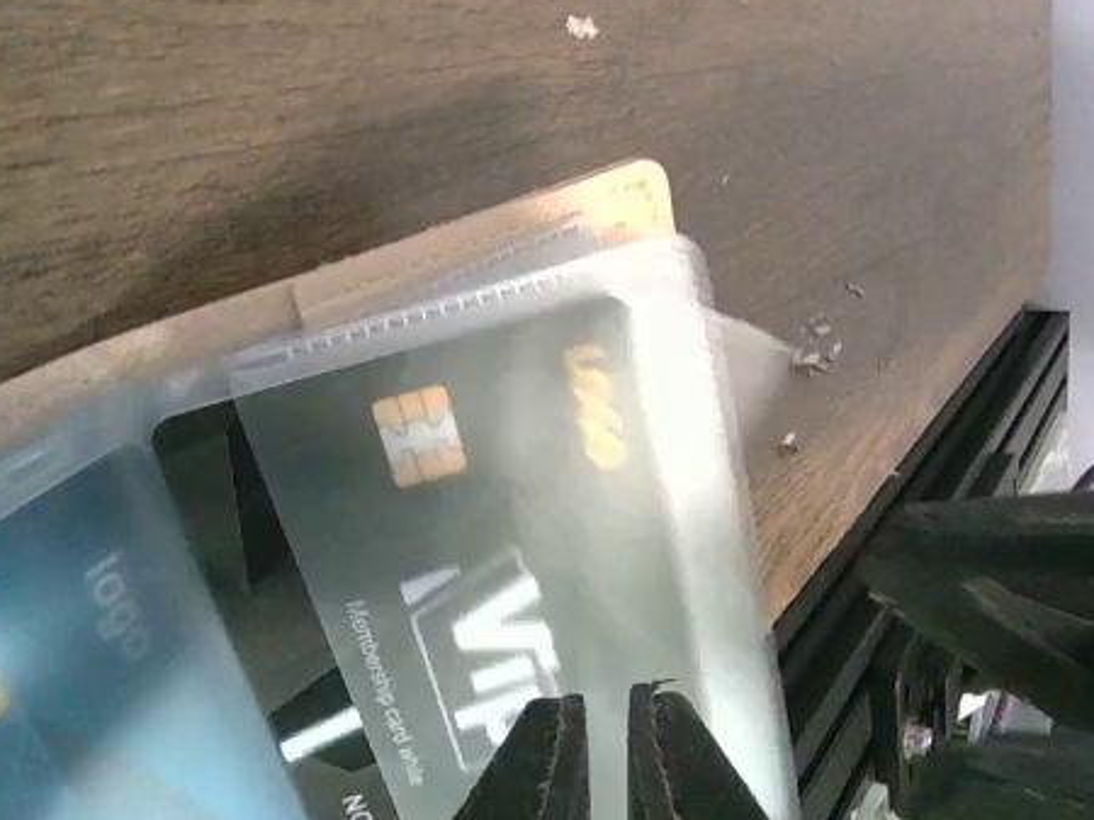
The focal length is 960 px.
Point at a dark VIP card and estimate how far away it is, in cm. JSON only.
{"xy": [465, 487], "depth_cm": 11.6}
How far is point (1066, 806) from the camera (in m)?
0.101
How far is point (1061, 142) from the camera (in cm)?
59.9
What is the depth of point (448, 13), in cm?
14.3
